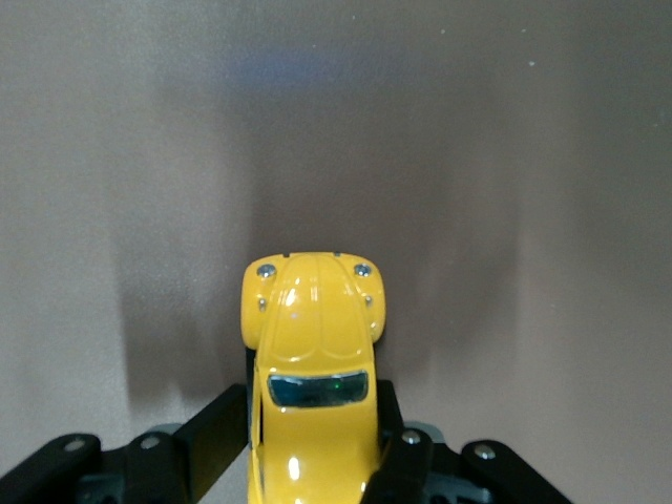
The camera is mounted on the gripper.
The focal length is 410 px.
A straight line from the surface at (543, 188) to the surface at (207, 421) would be 0.15 m long.
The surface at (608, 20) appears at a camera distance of 0.15 m.
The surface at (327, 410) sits 0.12 m from the camera.
